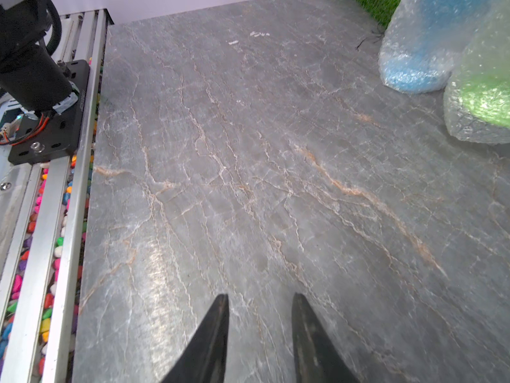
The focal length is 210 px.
planar end effector move to the bubble wrap located at (x=504, y=91)	right by 224 mm and up by 73 mm
the bubble wrap located at (x=504, y=91) camera depth	196 mm
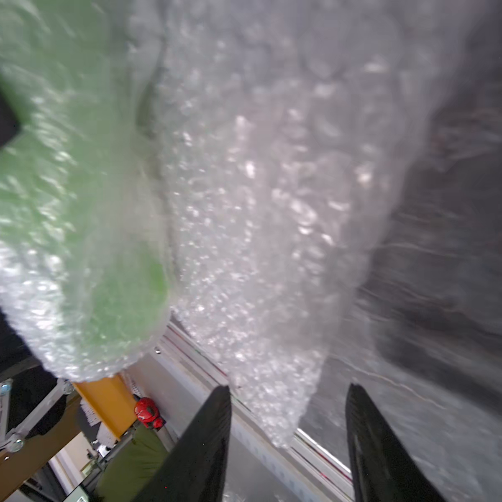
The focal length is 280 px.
planar end effector move to the bubble wrap located at (x=48, y=224)	left by 82 mm and up by 51 mm
the bubble wrap located at (x=48, y=224) camera depth	96 mm
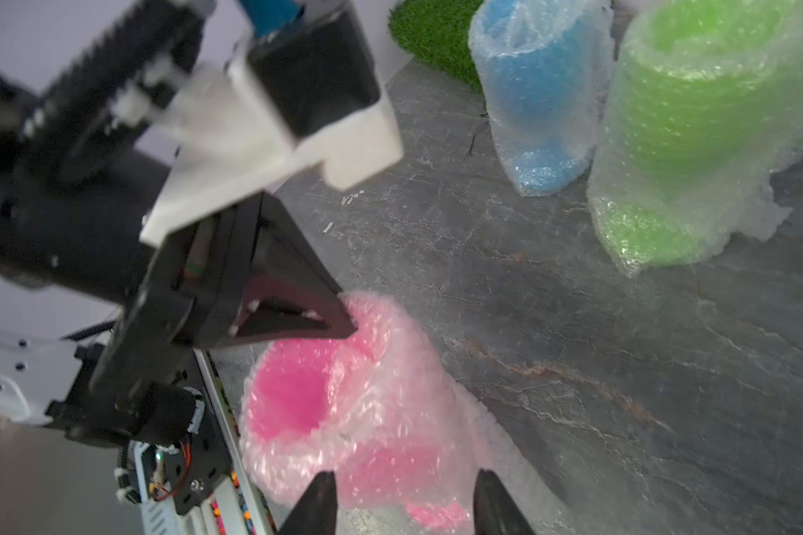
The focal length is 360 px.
planar end effector move to the bubble wrap located at (x=543, y=21)	right by 105 mm and up by 136 mm
the bubble wrap located at (x=543, y=21) camera depth	272 mm
